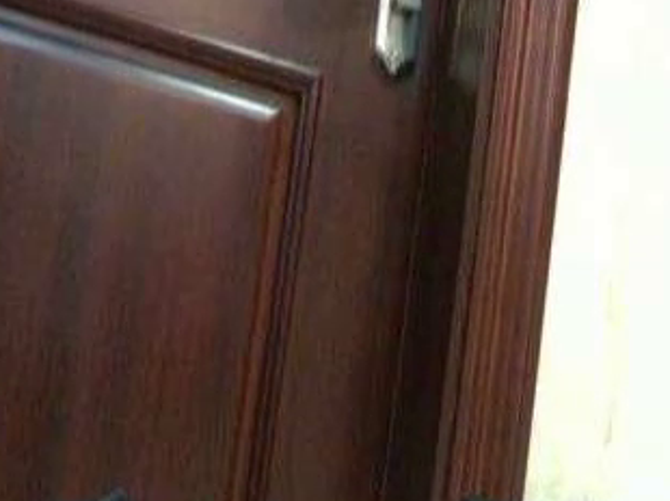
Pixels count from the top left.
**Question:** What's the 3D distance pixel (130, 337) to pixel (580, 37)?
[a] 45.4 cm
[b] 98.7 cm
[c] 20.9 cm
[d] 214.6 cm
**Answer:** a

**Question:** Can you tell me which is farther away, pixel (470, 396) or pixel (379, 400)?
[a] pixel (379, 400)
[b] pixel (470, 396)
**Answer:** a

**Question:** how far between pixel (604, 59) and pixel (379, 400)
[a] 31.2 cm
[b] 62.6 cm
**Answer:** a

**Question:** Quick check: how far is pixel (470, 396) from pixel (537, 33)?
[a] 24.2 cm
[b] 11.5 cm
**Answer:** a

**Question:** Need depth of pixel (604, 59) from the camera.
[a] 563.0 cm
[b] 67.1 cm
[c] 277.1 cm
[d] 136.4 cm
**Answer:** b

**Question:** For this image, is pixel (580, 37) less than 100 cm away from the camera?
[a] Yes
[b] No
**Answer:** a

